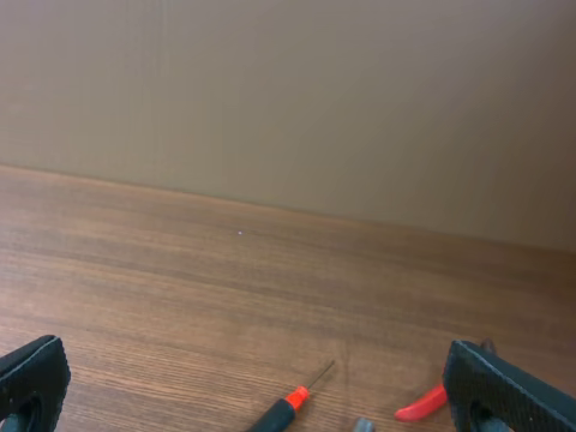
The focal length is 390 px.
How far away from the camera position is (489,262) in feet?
1.918

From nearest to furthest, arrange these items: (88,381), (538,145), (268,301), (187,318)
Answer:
1. (88,381)
2. (187,318)
3. (268,301)
4. (538,145)

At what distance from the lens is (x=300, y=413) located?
0.980ft

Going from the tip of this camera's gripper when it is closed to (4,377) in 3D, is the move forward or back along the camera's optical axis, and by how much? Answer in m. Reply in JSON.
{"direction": "back", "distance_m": 0.027}

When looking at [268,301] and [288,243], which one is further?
[288,243]

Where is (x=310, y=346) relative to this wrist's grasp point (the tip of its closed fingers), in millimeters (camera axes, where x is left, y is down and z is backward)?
(-28, 87, -272)

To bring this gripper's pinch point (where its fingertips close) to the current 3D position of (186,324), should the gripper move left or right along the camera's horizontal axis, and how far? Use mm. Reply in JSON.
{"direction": "left", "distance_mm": 88}

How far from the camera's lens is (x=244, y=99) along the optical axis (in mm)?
571

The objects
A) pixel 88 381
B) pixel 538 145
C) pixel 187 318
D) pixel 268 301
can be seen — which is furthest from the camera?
pixel 538 145

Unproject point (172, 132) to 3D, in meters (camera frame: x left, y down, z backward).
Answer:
(0.182, -0.130, -0.596)

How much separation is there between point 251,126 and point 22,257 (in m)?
0.351

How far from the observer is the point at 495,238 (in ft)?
2.150

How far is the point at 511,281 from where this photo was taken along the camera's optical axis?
1.787 ft

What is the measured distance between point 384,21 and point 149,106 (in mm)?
356

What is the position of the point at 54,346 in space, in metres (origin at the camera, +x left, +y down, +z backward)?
(0.054, 0.030, -0.086)

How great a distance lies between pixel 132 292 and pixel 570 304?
0.530 metres

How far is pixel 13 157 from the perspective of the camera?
621 mm

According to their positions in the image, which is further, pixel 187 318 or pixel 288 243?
pixel 288 243

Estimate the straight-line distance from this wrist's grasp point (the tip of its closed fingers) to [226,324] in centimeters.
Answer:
29.2

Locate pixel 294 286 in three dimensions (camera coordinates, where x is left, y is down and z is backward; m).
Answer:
(-0.006, 0.080, -0.449)

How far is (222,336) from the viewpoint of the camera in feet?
1.172

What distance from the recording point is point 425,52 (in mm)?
539

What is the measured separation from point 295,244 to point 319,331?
6.69 inches

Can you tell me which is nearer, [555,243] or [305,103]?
[305,103]

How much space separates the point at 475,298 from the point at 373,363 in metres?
0.200

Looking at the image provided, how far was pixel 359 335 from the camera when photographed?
39.4 centimetres

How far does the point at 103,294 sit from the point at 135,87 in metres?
0.336
